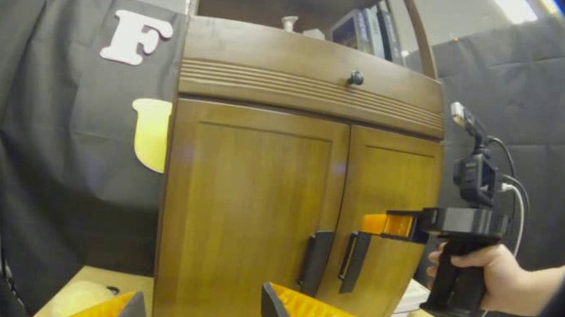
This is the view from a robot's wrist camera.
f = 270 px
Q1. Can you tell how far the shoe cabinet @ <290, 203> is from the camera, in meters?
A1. 0.290 meters

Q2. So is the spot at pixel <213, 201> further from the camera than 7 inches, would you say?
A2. yep

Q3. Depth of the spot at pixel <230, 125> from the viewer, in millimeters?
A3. 262 millimeters

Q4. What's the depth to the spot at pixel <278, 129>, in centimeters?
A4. 27.9 centimeters

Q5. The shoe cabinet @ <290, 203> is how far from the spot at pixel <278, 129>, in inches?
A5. 3.6 inches

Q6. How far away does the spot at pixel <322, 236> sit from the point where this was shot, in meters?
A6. 0.296 meters

